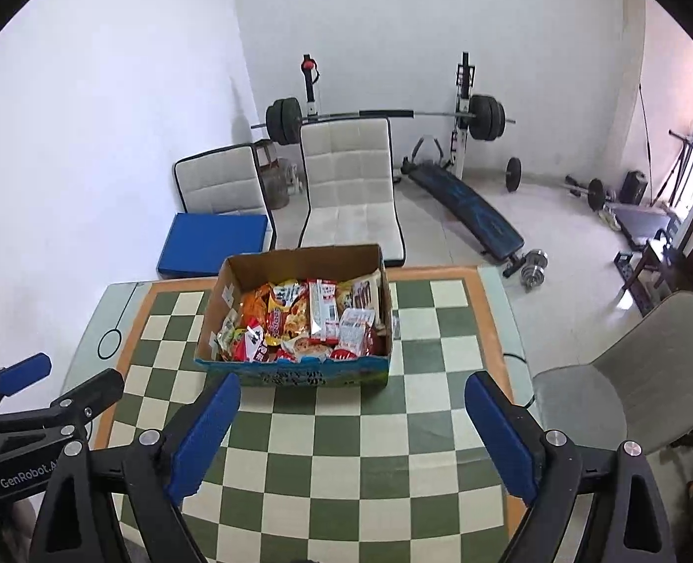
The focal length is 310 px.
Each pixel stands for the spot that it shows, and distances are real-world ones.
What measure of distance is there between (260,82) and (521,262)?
7.102 ft

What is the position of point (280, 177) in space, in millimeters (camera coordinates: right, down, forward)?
(-507, -794, 2218)

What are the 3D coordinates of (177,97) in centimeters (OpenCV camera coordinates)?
(-78.3, -85.9, 107.0)

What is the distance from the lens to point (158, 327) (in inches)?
25.70

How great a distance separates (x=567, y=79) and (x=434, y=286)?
241.6 cm

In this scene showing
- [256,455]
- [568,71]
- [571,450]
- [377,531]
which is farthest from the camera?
[568,71]

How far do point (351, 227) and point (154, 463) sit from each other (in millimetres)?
1286

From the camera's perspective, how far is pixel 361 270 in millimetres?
634

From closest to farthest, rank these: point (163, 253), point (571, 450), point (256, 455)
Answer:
point (571, 450), point (256, 455), point (163, 253)

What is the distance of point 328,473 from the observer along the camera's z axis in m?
0.418

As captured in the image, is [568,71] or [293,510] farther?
[568,71]

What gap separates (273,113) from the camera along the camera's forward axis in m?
1.641

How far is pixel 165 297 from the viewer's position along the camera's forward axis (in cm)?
71.9

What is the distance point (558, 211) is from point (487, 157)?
735mm

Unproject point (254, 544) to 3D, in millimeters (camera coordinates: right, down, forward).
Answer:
(-148, 414, 334)

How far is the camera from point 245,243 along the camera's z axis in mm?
1190

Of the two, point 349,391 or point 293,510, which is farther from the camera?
point 349,391

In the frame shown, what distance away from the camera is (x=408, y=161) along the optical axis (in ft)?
7.040

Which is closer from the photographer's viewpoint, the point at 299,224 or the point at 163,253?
the point at 163,253

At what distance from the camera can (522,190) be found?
7.232ft

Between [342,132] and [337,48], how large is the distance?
1.083 metres

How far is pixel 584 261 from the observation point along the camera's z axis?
5.361ft

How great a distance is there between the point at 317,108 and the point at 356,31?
0.657 meters
